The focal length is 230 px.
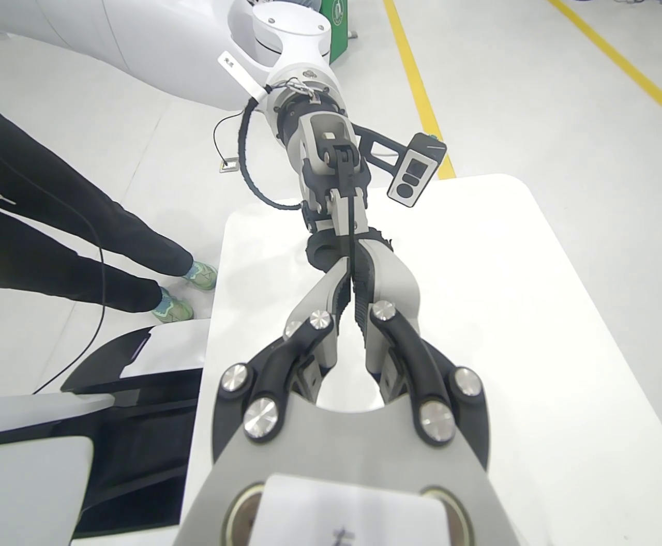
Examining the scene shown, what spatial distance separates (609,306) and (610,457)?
1098 mm

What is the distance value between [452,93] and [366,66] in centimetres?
71.6

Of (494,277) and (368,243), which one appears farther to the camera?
(494,277)

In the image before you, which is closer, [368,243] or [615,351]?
[368,243]

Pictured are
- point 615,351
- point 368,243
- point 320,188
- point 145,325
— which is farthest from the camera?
point 145,325

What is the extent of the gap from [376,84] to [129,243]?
6.033ft

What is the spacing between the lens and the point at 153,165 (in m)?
1.54

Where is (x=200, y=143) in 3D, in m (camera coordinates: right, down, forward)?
(-1.046, -0.780, 1.603)

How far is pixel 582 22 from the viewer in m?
1.94

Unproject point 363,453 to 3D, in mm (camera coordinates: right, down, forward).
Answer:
(3, 46, 53)

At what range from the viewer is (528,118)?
59.45 inches

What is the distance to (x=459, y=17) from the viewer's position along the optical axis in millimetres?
2074

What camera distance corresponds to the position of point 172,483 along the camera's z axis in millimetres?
526

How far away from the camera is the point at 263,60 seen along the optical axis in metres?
0.23

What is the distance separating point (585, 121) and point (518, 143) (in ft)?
1.58

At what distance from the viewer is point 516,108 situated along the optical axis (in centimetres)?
155.4

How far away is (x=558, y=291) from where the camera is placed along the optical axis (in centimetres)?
36.7

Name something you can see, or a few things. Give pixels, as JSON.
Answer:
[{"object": "thin black zip tie", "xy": [351, 216]}]
